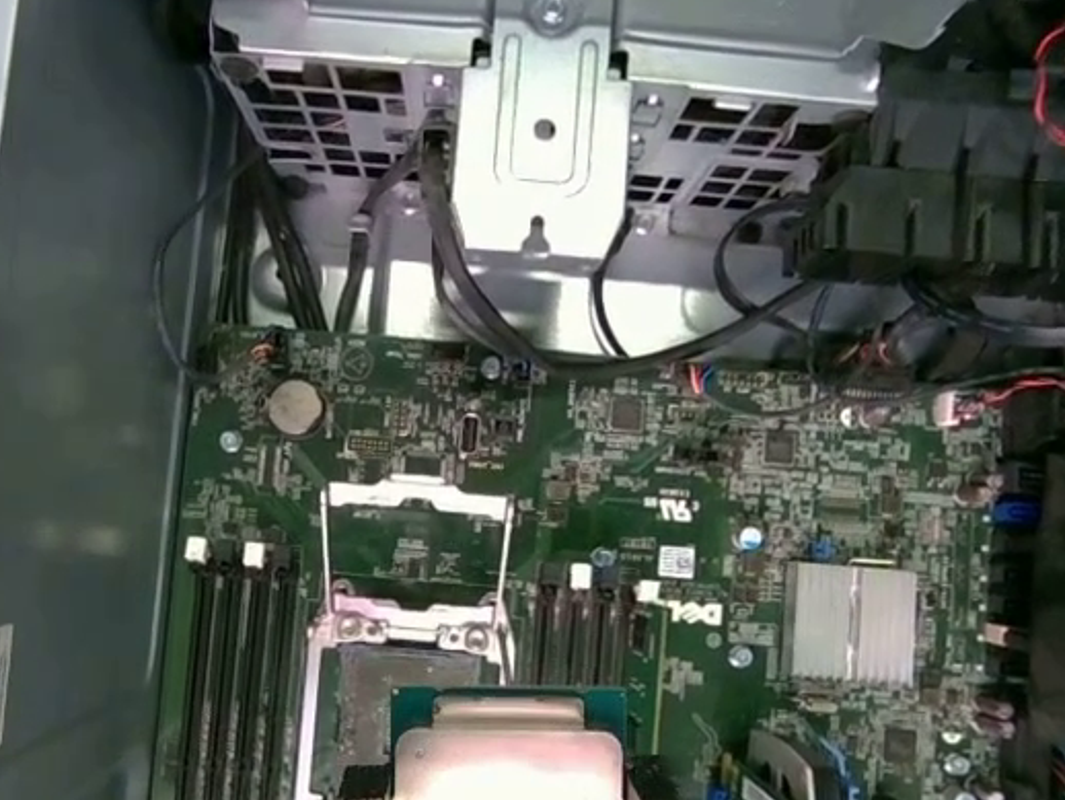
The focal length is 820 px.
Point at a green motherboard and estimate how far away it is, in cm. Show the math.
Location: (774, 576)
Opposite edges: (169, 601), (984, 650)
Apparent size = sqrt((984 - 169)^2 + (650 - 601)^2) = 816 px
True size: about 30.1 cm
Distance from the camera = focal length * true size / apparent size = 820 * 30.1 / 816 = 30.2 cm
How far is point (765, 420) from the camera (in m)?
0.305
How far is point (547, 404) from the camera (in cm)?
30.6
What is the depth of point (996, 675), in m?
0.298
